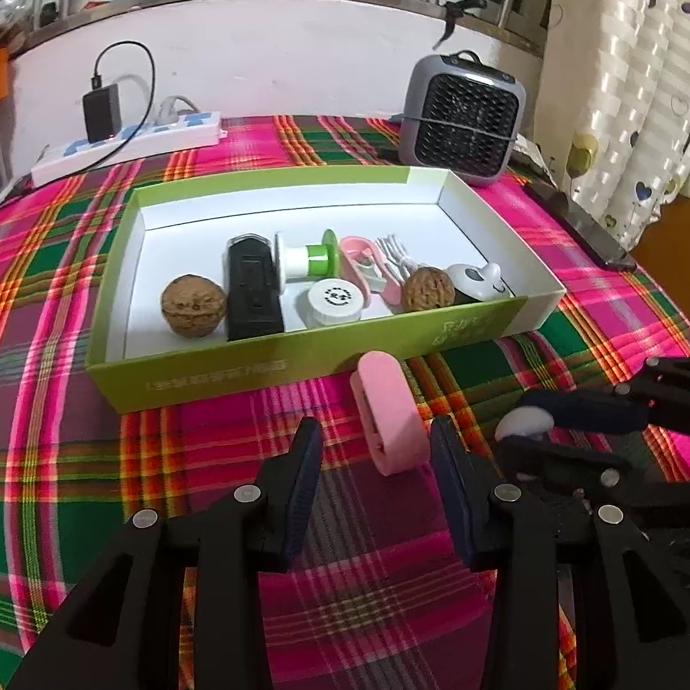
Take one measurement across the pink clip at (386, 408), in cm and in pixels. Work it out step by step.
Real size ≈ 4.8 cm
Endpoints: (367, 353), (407, 469)
Apparent size = √((407 - 367)² + (469 - 353)²) = 123 px
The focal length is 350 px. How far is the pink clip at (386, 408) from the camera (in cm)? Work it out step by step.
Depth = focal length · real size / apparent size = 350 · 4.8 / 123 = 13.7 cm
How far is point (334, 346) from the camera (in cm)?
14.0
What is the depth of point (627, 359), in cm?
20.9
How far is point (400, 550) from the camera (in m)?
0.114
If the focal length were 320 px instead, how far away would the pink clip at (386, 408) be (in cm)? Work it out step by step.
Depth = focal length · real size / apparent size = 320 · 4.8 / 123 = 12.5 cm
